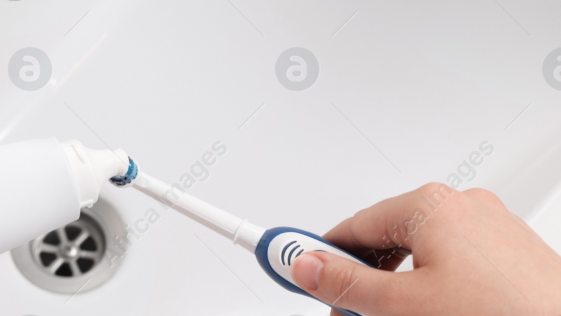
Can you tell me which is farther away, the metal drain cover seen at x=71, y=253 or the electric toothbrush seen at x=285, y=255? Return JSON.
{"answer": "metal drain cover"}
